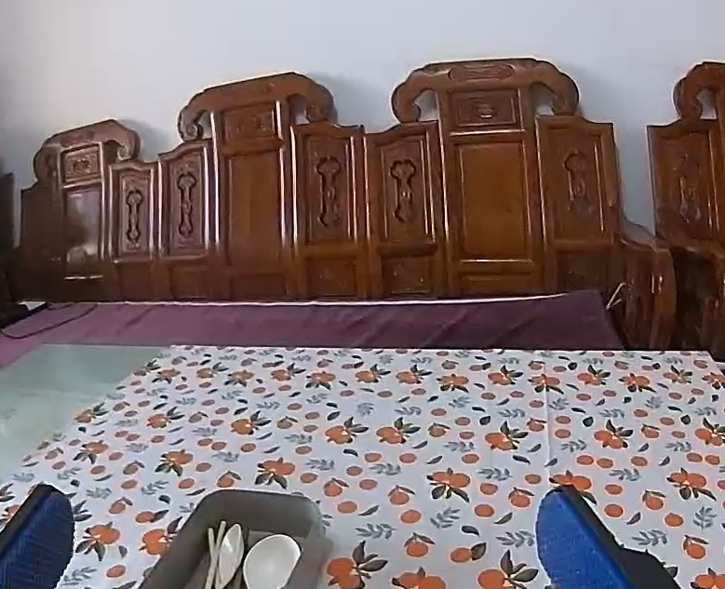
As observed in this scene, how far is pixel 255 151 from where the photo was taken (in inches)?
67.51

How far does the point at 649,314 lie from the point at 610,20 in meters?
0.912

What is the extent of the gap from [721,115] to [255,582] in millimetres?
1590

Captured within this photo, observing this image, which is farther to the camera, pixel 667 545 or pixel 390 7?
pixel 390 7

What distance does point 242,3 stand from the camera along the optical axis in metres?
1.644

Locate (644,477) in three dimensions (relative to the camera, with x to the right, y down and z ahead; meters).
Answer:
(0.322, 0.198, 0.566)

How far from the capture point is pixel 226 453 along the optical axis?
70.5 cm

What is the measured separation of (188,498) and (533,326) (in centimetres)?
94.9

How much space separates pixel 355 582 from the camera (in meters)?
0.472

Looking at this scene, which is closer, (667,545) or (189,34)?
(667,545)

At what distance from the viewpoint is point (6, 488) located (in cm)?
63.1

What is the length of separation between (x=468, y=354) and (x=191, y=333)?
0.843m

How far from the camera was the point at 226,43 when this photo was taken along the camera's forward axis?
5.571 feet

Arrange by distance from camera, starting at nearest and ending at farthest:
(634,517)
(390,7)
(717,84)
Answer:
(634,517) < (717,84) < (390,7)

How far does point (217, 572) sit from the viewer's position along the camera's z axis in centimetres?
47.0

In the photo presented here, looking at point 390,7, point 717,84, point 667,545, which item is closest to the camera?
point 667,545

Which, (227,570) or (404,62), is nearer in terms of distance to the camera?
(227,570)

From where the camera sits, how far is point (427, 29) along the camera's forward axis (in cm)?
153.6

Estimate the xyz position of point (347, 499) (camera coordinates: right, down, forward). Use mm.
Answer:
(-14, 222, 597)

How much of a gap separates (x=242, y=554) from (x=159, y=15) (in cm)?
182.3

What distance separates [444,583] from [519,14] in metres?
1.497

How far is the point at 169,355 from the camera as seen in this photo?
1.039 meters

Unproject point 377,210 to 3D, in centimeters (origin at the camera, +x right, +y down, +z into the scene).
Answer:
(4.4, -23.9, 162.7)
